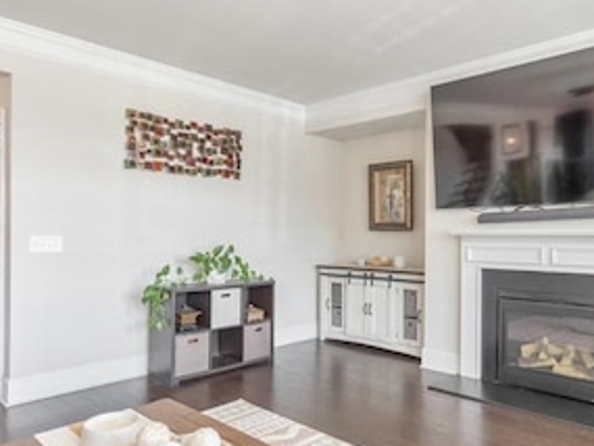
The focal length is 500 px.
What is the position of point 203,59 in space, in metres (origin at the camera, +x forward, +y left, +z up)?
(4.11, 0.75, 1.35)

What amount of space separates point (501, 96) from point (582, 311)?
1.70 m

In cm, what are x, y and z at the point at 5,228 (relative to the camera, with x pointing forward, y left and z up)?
(365, 203, -3)

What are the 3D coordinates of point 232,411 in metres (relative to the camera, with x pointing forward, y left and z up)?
(3.35, 0.41, -1.24)

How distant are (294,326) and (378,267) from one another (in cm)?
112

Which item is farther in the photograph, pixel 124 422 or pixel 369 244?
pixel 369 244

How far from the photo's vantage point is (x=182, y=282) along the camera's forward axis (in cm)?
438

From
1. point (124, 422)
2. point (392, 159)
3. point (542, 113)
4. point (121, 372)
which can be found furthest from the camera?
point (392, 159)

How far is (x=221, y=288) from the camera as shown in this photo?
4.33m

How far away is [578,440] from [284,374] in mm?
2236

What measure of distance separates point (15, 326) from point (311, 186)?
10.1ft

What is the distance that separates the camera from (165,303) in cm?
413

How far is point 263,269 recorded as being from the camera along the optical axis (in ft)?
16.7

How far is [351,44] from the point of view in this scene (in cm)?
369

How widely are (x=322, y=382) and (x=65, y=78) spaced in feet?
9.98

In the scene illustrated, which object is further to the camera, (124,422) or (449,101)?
(449,101)

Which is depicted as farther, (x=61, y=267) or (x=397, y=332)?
(x=397, y=332)

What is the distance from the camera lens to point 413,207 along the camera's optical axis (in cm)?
513

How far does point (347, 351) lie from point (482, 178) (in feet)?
7.20

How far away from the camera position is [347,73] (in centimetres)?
435

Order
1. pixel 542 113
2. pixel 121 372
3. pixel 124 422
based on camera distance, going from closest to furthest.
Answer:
1. pixel 124 422
2. pixel 542 113
3. pixel 121 372

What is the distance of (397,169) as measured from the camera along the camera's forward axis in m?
5.27

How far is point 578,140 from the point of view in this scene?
130 inches
